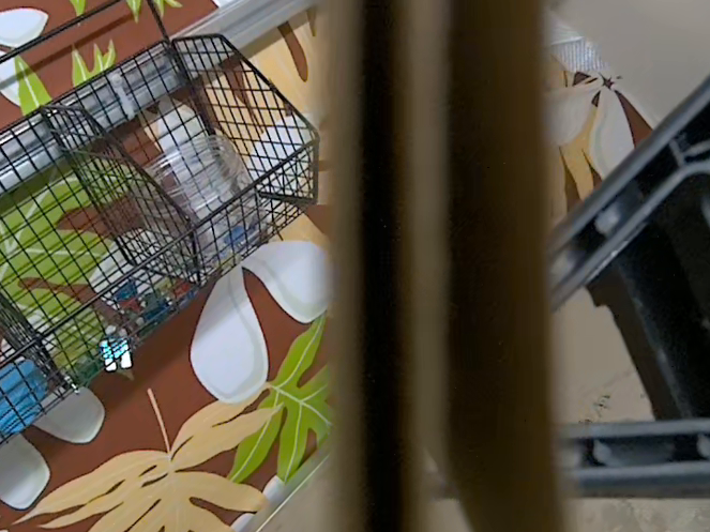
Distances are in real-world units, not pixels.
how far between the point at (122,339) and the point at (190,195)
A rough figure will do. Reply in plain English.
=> My estimate is 7 inches.
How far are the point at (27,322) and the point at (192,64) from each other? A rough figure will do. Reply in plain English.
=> Best guess: 9 inches.
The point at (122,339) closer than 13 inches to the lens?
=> no
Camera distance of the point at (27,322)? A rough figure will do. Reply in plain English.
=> The point at (27,322) sits about 23 inches away.
